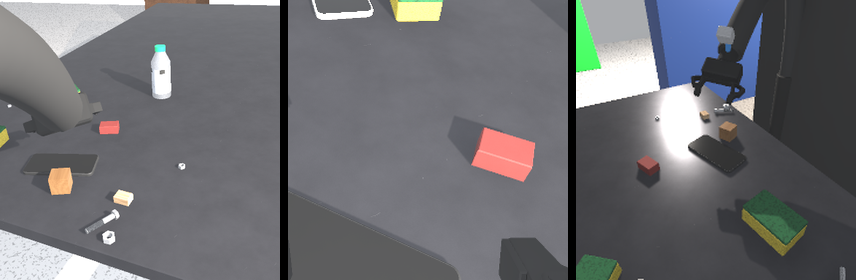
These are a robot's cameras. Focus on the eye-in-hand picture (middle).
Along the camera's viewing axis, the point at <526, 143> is 13.0in out.
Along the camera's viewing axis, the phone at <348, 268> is 9.5in out.
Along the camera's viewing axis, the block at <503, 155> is 12.5in out.
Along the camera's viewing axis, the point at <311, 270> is 9.3in out.
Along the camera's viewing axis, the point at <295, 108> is 13.4in out.
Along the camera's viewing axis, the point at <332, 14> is 17.3in out.
